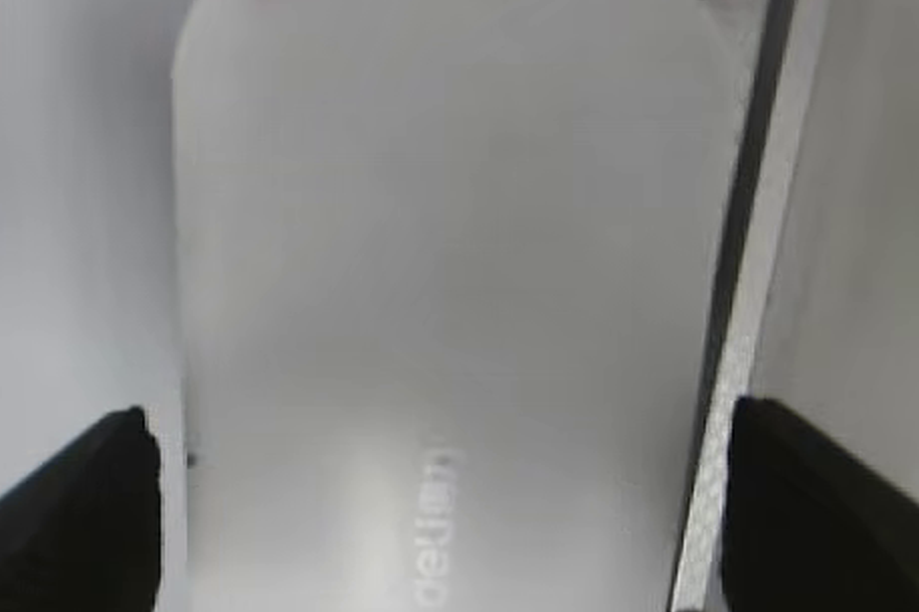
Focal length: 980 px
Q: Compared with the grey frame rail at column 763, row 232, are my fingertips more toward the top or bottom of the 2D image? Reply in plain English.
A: The fingertips are nearer the bottom of the 2D image than the grey frame rail at column 763, row 232.
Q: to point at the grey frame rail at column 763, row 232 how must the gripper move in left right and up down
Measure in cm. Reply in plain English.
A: 5.2 cm to the right and 1.3 cm up in the tool frame.
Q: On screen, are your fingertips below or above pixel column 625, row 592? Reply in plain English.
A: The fingertips appear above pixel column 625, row 592 in the image.
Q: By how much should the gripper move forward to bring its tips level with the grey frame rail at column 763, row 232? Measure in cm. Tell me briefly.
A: 4.4 cm ahead.
